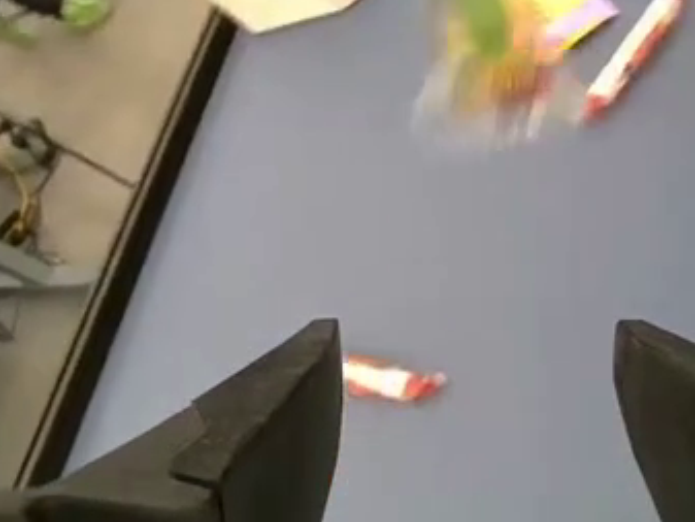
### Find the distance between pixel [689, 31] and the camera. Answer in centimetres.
about 30.0 centimetres

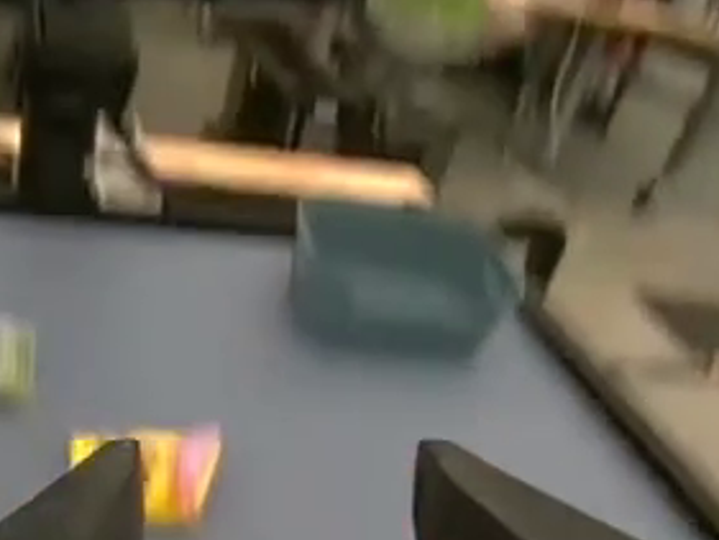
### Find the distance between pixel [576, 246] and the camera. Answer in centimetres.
about 330.0 centimetres

